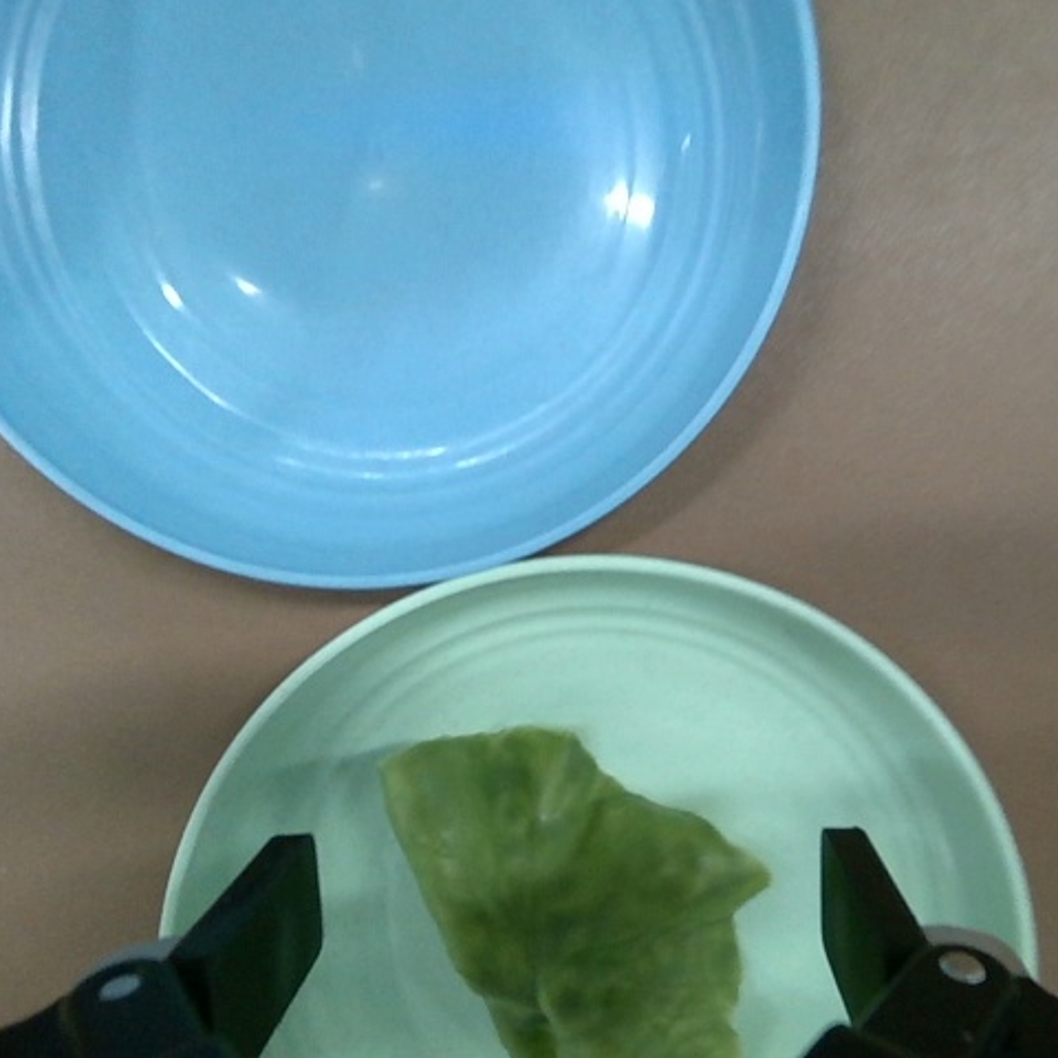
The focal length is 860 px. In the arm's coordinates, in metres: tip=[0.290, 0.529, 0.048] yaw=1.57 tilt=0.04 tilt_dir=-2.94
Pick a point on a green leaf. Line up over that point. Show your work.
Green leaf: at (583, 898)
Going straight down, the gripper lands at: (583, 770)
Gap right in the picture ~ 0.000 m
Gap up in the picture ~ -0.028 m
Picture right, in the arm's axes = (cos(yaw), sin(yaw)) = (cos(1.57), sin(1.57)) = (0.001, 1.000)
Picture up, in the arm's axes = (-sin(yaw), cos(yaw)) = (-1.000, 0.001)
Move = gap right * picture right + gap up * picture up = 0.000 * (0.001, 1.000) + (-0.028) * (-1.000, 0.001) = (0.028, 0.000) m
Goal = tip + move = (0.290, 0.529) + (0.028, 0.000) = (0.318, 0.529) m
Distance to move = sqrt(0.028**2 + 0.000**2) = 0.028 m
Lined up already (within 0.02 m)? 0.028 >= 0.02, so no
